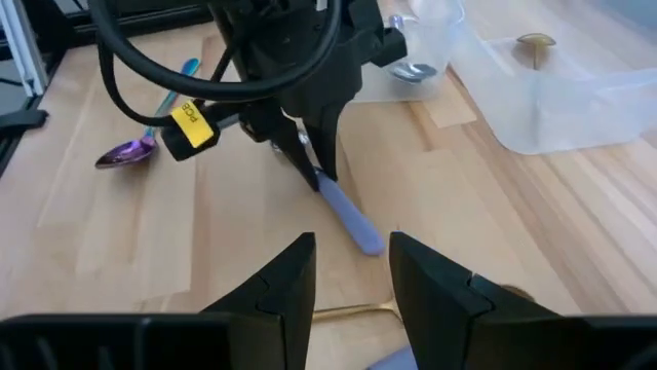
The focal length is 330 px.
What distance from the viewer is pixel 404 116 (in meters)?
0.34

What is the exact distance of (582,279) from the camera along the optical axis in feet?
0.73

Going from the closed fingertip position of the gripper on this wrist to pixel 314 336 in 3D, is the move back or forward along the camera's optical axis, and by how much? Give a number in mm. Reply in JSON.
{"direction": "forward", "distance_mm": 106}

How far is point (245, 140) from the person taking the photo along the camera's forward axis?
1.093 ft

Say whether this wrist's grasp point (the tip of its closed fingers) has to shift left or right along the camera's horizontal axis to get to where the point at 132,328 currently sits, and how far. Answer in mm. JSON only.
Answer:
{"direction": "left", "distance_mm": 30}

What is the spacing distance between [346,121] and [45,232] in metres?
0.29

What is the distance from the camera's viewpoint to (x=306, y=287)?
0.256ft

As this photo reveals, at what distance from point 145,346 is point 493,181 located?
0.29 metres

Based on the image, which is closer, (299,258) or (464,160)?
(299,258)

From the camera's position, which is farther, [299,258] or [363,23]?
[363,23]

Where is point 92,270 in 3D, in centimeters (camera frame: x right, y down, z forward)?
(-18.1, 6.5, 25.6)

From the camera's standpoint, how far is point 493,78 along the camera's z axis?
0.36 metres

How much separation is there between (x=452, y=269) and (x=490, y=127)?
281mm

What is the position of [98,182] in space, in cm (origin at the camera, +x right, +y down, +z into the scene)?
(-21.6, -0.4, 31.3)

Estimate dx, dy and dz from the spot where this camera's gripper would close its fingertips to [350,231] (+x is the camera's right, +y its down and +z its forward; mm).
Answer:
(9, 16, 146)

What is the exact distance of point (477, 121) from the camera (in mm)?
323

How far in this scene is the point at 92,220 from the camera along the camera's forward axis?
0.29 metres

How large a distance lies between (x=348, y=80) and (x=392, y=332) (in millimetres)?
160

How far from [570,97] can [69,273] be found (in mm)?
399

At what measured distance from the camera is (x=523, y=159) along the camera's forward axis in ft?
0.95

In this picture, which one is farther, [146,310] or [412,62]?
[412,62]

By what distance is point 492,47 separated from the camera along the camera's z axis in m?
0.40

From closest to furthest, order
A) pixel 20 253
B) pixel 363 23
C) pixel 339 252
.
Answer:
pixel 363 23 → pixel 339 252 → pixel 20 253

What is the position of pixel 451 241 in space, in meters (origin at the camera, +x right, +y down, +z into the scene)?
(0.094, 0.041, 0.249)

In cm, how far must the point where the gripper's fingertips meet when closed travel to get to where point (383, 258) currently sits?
14.3

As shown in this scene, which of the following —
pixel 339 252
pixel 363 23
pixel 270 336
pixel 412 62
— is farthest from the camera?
pixel 412 62

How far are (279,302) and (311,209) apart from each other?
21.6 cm
